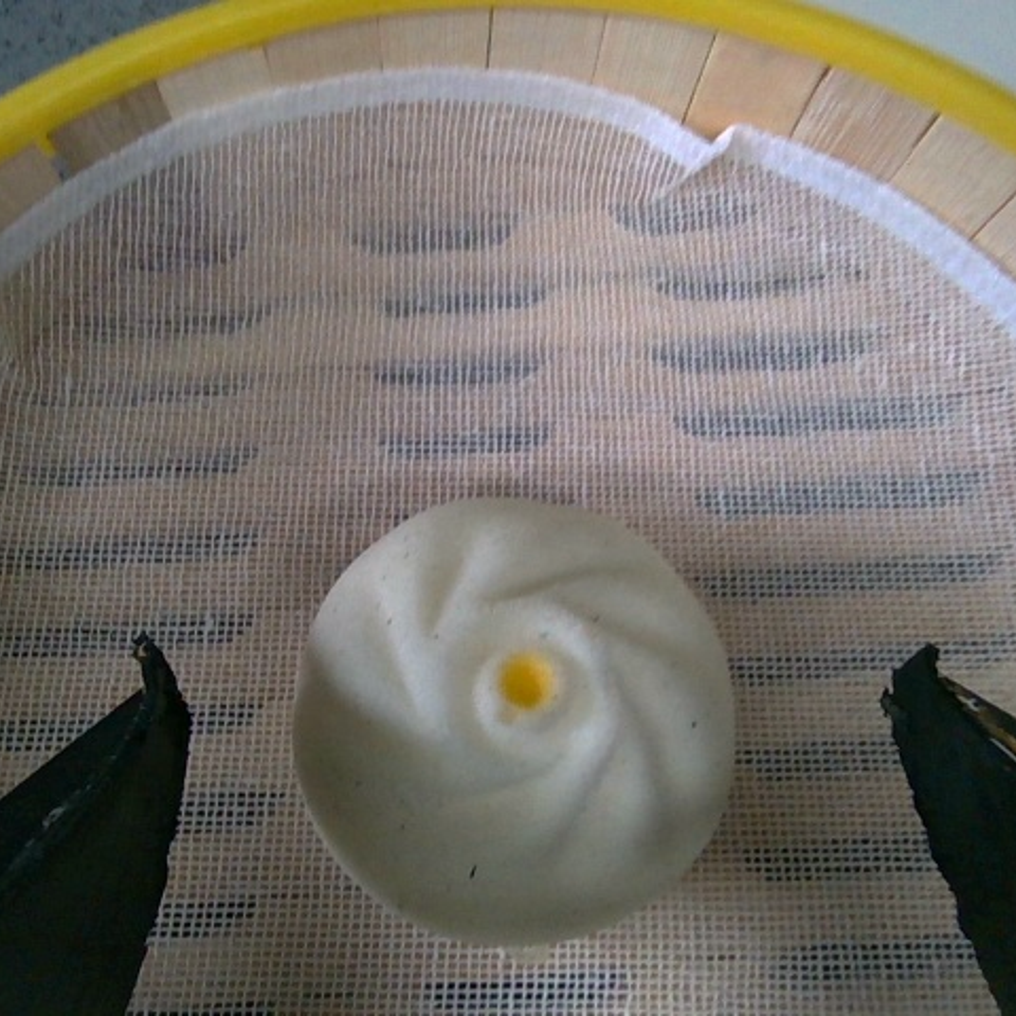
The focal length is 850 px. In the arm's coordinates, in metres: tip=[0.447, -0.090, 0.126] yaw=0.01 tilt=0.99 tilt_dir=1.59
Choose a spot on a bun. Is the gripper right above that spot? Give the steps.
Bun: at (513, 712)
Where the gripper would land: (539, 673)
Offset right in the image: about -0.004 m
Offset up in the image: about -0.007 m
Image right, in the arm's axes = (cos(yaw), sin(yaw)) = (cos(0.01), sin(0.01)) = (1.000, 0.010)
Image up, in the arm's axes = (-sin(yaw), cos(yaw)) = (-0.010, 1.000)
Move = offset right * image right + offset up * image up = -0.004 * (1.000, 0.010) + (-0.007) * (-0.010, 1.000) = (-0.004, -0.007) m
New position = tip + move = (0.447, -0.090) + (-0.004, -0.007) = (0.443, -0.097) m
Distance to move = sqrt((-0.004)^2 + (-0.007)^2) = 0.008 m
Lined up (within 0.02 m)? 0.008 < 0.02, so yes
